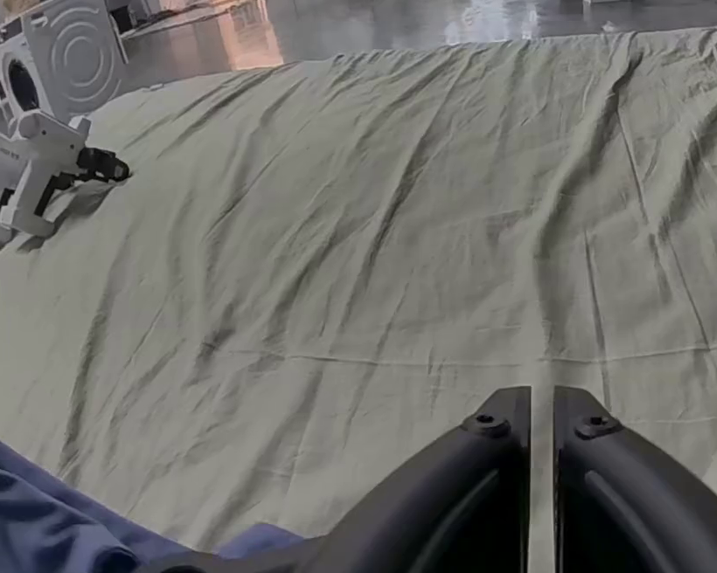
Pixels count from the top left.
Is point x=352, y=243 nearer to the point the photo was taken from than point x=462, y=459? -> No.
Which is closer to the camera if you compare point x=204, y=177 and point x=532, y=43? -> Point x=204, y=177.
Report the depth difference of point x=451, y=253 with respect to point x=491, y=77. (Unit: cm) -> Approximately -28.1 centimetres.
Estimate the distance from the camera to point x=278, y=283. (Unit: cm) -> Approximately 47.5 centimetres.
